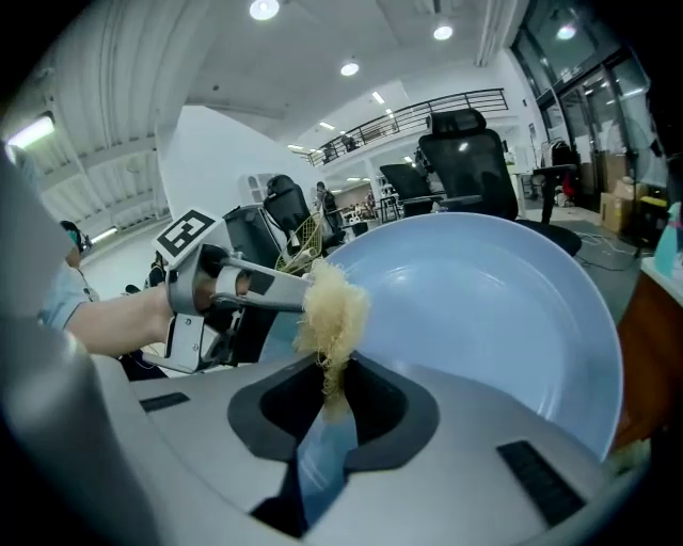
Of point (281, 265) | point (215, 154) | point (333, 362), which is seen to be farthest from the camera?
point (215, 154)

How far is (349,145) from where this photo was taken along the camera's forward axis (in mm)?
4971

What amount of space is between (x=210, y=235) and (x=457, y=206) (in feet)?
2.152

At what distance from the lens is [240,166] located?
2.320m

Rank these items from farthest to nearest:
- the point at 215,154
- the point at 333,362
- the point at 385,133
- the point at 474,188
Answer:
the point at 385,133
the point at 215,154
the point at 474,188
the point at 333,362

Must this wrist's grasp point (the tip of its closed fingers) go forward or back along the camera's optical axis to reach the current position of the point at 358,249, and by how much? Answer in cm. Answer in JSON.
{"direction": "forward", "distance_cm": 6.0}

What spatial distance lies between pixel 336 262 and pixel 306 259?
3.126 feet

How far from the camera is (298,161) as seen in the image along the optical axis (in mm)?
3561

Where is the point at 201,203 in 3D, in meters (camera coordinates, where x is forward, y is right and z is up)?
(1.818, -2.056, 1.029)

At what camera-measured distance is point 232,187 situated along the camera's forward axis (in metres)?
2.229

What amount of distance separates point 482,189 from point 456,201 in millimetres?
445

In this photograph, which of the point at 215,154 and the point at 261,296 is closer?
the point at 261,296

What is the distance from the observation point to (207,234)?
0.387 ft

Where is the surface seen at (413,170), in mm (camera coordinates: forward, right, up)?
(1292, 683, 971)

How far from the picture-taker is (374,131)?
13.999ft

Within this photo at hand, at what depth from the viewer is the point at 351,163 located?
5115mm

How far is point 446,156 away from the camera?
26.11 inches

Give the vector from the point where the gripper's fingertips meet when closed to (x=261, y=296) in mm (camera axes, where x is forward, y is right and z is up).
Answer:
(18, -58, 33)

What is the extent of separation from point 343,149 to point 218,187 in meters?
4.935

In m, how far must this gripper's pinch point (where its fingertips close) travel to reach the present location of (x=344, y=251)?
0.097

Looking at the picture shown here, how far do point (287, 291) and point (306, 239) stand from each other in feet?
4.379

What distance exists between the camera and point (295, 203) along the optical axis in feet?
4.216

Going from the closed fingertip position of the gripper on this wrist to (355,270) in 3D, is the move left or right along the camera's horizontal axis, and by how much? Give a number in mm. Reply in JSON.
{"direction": "right", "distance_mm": 22}

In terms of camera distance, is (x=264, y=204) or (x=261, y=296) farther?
(x=264, y=204)

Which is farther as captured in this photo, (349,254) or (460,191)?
(460,191)

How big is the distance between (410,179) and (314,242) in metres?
0.999

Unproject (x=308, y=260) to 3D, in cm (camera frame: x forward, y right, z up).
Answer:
(111.0, -22.4, 8.6)
